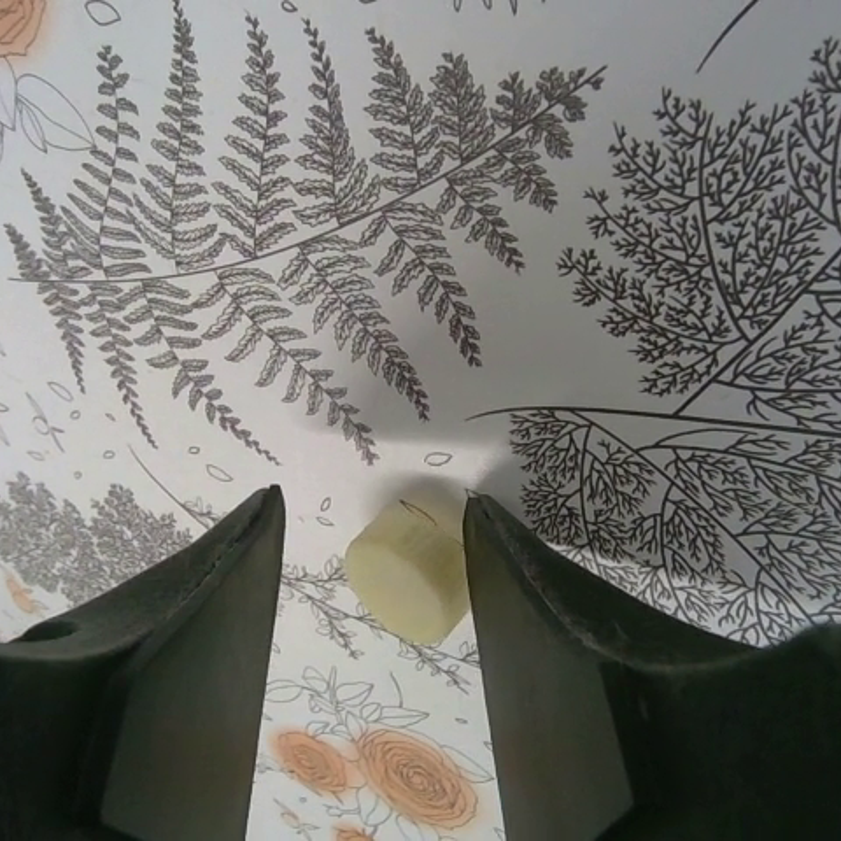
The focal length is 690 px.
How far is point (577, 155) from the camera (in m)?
0.110
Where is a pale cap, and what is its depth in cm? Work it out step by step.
Position in the image: (405, 570)
Edges: (371, 522), (463, 615)
Apparent size = √((463 - 371)² + (615 - 522)²) = 131 px
Physical size ≈ 2.9 cm
Depth = focal length × physical size / apparent size = 690 × 2.9 / 131 = 15.3 cm
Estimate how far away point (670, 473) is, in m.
0.126
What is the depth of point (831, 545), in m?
0.117
